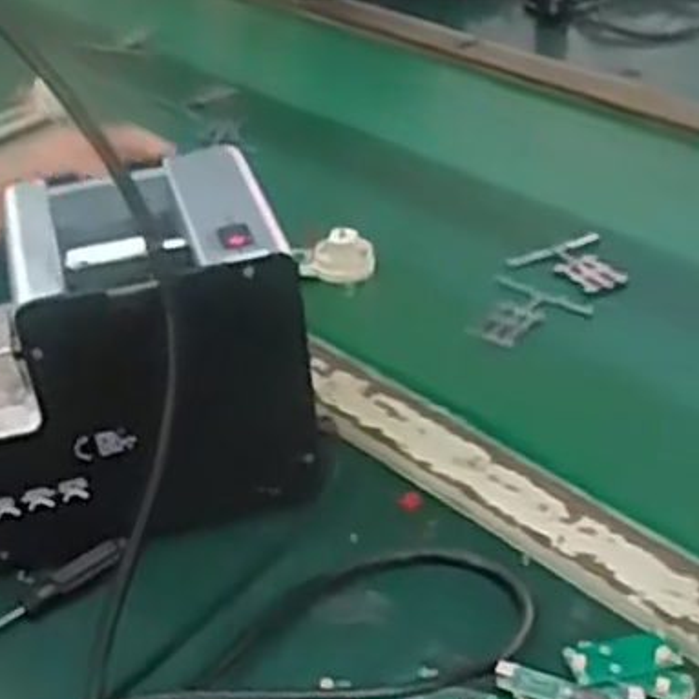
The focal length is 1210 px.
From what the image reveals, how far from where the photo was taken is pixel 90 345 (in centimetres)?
53.5

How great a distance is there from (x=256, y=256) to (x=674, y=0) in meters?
0.809

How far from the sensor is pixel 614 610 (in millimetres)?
528

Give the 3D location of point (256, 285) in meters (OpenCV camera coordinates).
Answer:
(-0.040, -0.027, 0.530)

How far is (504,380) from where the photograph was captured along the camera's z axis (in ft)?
2.309

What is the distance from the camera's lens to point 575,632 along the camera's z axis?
0.517 meters

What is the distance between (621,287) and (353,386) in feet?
0.660

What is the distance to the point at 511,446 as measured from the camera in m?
0.653

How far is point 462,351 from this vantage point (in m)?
0.725

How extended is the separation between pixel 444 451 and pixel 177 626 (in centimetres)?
17.0

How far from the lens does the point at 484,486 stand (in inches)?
23.88

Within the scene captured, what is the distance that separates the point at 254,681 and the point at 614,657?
0.153m

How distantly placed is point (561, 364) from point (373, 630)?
0.814ft

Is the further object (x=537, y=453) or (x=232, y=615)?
(x=537, y=453)

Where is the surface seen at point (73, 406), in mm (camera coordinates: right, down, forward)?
(-124, 26, 547)

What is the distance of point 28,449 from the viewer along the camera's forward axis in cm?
54.9

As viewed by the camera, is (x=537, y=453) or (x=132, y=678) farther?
(x=537, y=453)

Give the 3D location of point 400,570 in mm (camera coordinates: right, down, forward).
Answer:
(24, 104, 560)

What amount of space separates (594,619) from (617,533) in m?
0.065

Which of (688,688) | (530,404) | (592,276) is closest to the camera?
(688,688)

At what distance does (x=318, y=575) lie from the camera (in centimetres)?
56.2

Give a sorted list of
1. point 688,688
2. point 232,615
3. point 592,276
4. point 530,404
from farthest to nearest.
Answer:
1. point 592,276
2. point 530,404
3. point 232,615
4. point 688,688

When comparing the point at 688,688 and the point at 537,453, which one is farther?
the point at 537,453
